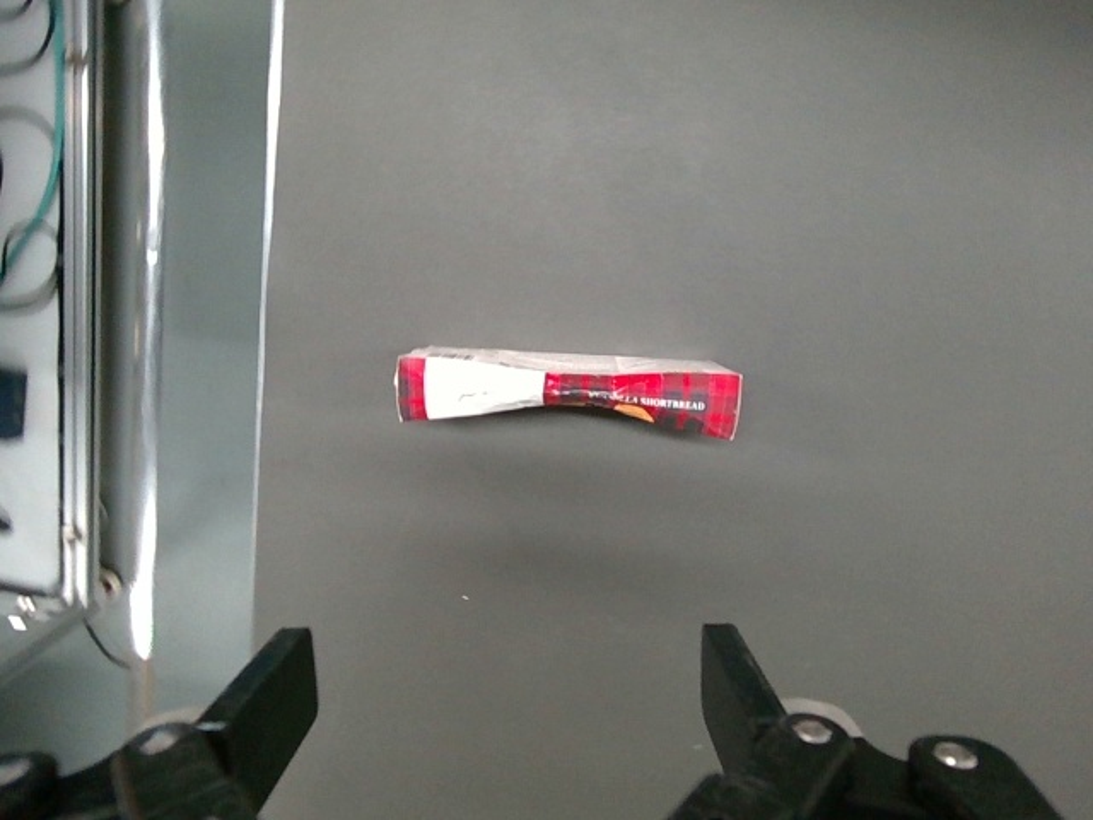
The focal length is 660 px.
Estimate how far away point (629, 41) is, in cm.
45.9
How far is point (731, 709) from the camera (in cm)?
12.2
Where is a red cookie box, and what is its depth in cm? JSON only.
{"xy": [572, 393], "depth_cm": 40.1}
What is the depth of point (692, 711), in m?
0.567
